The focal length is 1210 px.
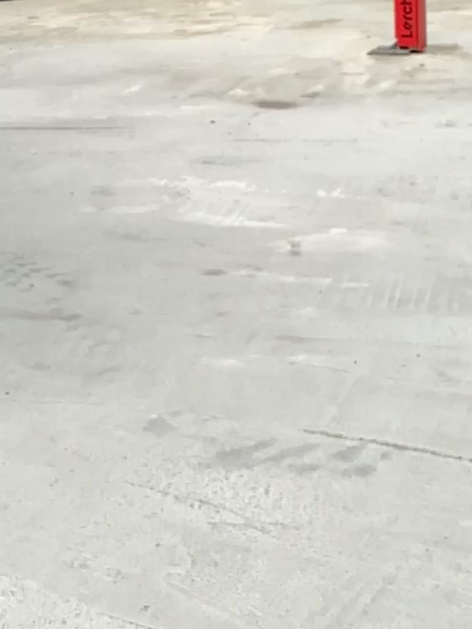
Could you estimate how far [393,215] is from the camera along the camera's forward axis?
194 inches

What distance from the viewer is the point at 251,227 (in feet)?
15.9

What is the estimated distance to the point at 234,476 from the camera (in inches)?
116

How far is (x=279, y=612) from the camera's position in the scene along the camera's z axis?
2.46 metres

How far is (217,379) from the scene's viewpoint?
3480 millimetres

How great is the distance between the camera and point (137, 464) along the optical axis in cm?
302

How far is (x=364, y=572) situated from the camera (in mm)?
2567

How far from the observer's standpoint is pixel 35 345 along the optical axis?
12.3 feet
